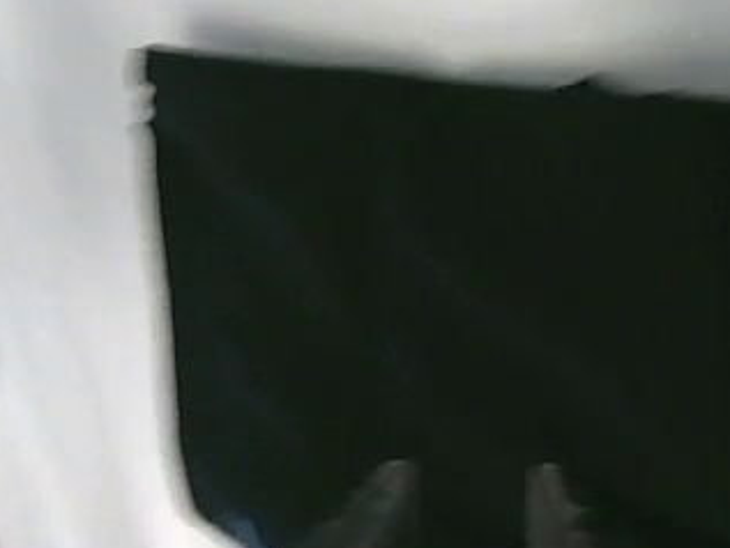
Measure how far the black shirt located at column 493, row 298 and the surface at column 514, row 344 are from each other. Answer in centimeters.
1.6 centimeters
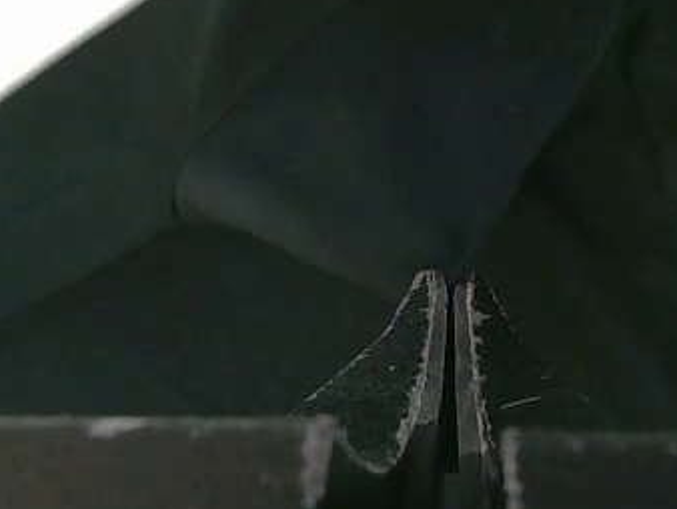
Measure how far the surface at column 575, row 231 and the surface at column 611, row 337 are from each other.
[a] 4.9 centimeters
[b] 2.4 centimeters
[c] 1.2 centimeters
[a] 4.9 centimeters
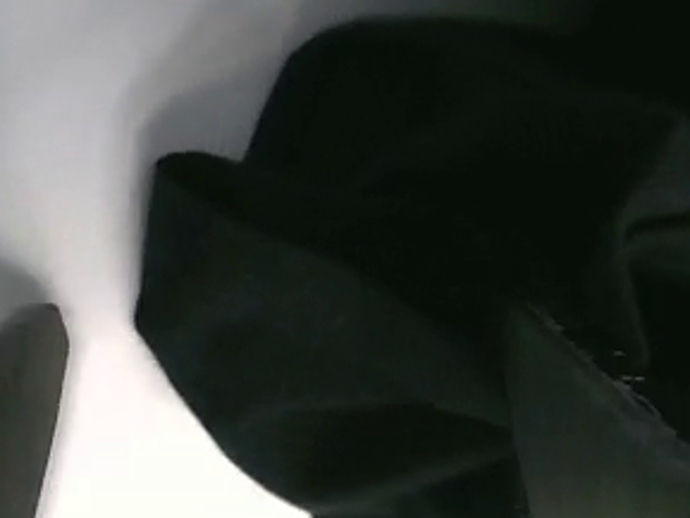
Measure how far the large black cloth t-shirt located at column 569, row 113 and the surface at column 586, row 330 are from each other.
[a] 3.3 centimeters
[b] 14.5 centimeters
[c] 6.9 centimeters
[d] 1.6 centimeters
[a] 3.3 centimeters
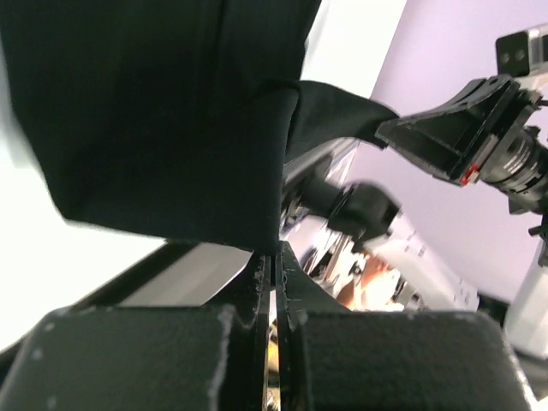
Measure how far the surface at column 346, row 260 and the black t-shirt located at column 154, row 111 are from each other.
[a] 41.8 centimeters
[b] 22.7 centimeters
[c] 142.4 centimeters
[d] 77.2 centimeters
[c] 142.4 centimeters
